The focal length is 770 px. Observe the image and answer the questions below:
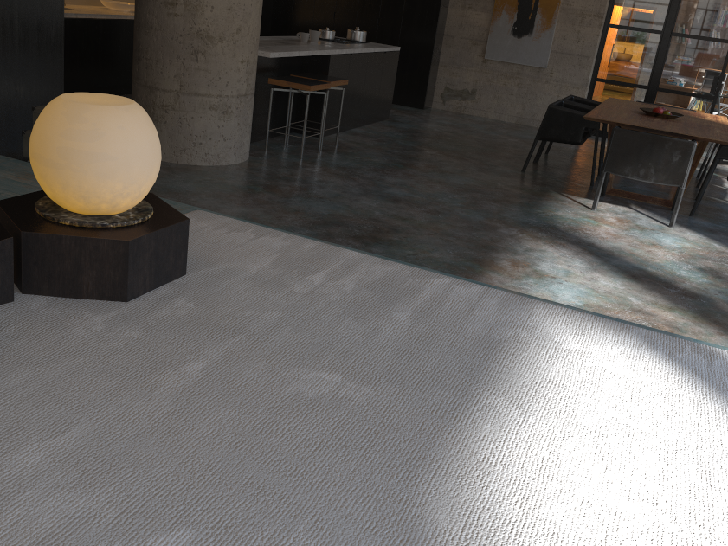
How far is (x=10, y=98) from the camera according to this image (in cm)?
449

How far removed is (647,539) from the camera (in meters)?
1.85

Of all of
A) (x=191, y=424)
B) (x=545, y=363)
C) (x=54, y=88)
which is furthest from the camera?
(x=54, y=88)

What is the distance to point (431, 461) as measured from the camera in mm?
2027

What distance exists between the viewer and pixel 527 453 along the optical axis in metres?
2.13

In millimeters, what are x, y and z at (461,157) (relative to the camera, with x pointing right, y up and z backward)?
(1072, 1265, -8464)

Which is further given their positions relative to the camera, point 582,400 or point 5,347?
point 582,400

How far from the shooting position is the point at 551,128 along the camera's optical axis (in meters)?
7.96

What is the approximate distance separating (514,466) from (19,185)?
2.92 metres

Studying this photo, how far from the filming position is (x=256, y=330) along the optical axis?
8.50 feet

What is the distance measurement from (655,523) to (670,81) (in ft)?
33.5

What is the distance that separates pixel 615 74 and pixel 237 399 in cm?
1032

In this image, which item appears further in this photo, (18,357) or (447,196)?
(447,196)

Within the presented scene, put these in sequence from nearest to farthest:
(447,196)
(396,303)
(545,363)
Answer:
(545,363) < (396,303) < (447,196)

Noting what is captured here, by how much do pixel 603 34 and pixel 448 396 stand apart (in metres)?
9.96

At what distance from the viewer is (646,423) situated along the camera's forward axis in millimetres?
2399

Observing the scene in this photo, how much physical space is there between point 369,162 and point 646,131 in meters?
2.66

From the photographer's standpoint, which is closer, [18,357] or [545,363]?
[18,357]

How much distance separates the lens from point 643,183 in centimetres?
850

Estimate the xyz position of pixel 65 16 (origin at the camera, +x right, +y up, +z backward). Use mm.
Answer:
(-3245, 2784, -8193)

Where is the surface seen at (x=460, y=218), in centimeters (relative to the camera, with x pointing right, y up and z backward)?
(76, 43, -609)

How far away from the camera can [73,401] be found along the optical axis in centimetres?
204

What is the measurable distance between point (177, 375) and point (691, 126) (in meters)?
6.61
